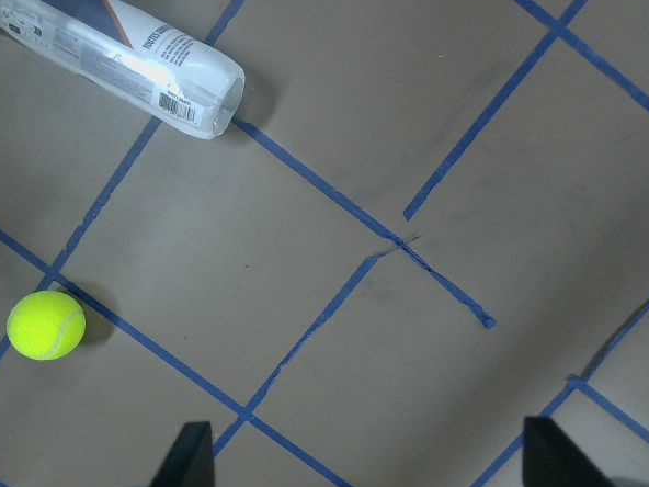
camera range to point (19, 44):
48 cm.
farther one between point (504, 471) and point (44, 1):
Point (504, 471).
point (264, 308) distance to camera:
51 cm.
